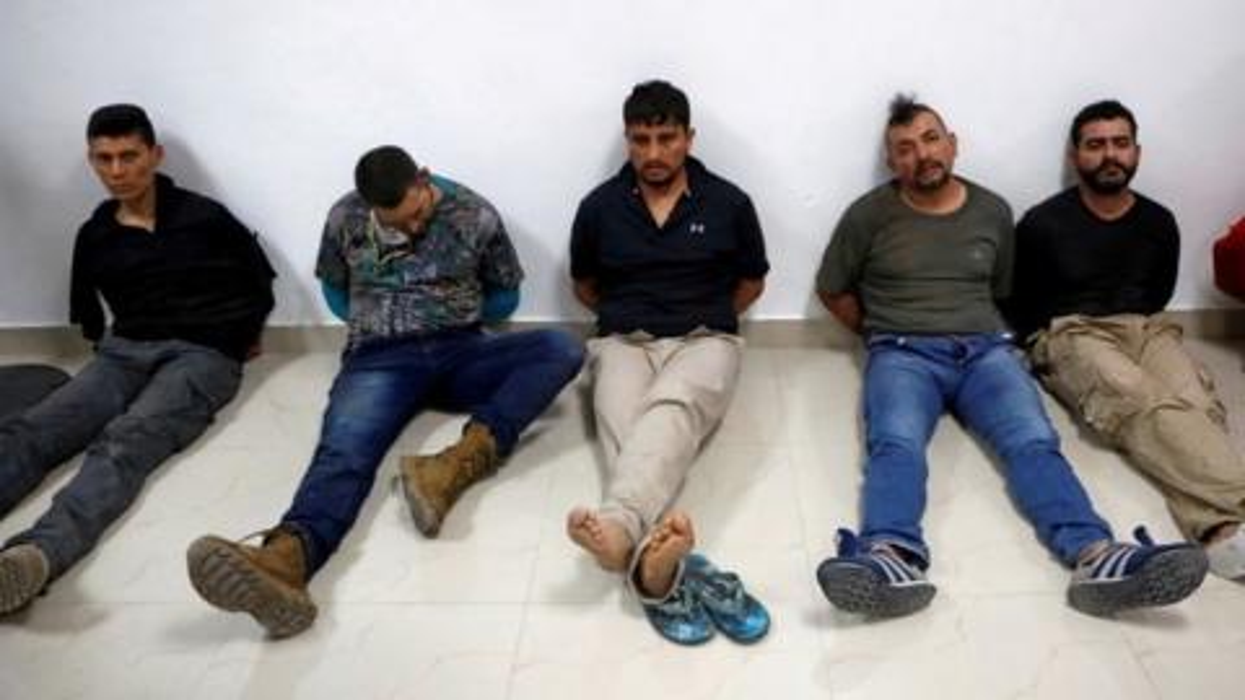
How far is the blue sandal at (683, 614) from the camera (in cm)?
157.3
